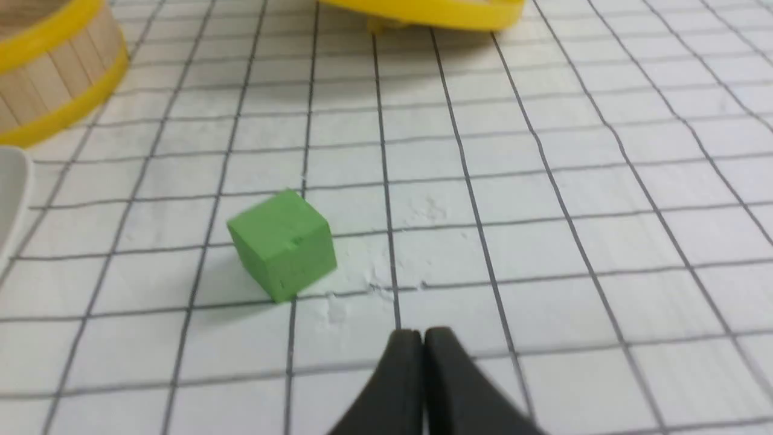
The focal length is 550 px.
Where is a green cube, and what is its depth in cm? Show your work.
Position in the image: (282, 244)
Edges: (256, 204), (313, 283)
Span in the image = sqrt((313 - 256)^2 + (283 - 204)^2) = 97 px
True span: about 4.3 cm
Distance = focal length * true span / span in the image = 550 * 4.3 / 97 = 24.4 cm
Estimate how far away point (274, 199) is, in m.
0.244
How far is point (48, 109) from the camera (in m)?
0.331
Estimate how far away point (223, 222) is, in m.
0.282
